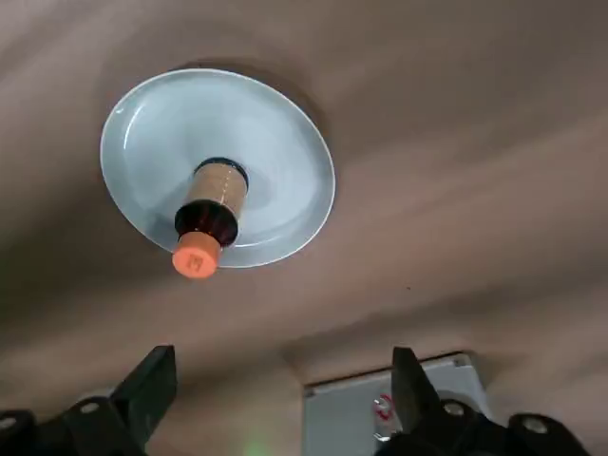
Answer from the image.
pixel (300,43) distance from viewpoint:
24.5 cm
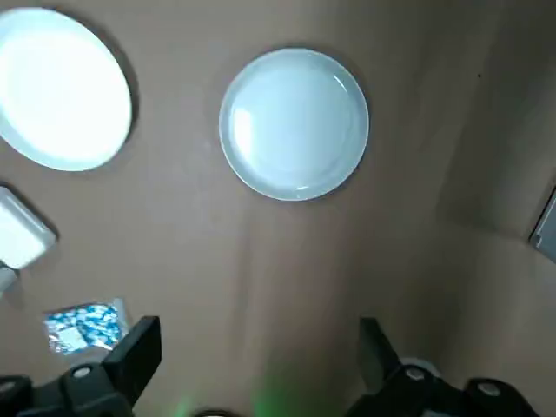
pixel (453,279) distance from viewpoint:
52.0 cm
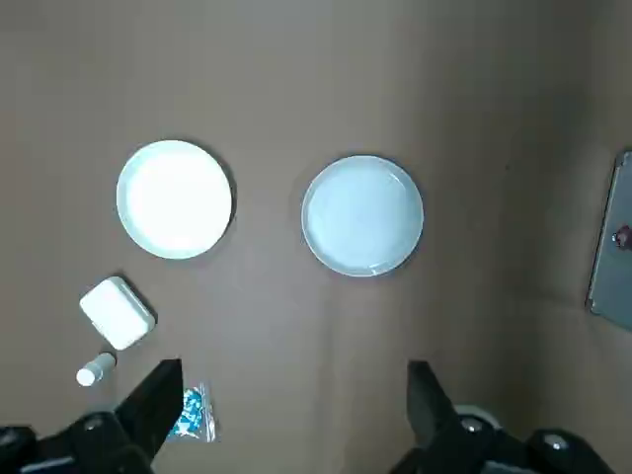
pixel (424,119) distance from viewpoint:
57.7 cm
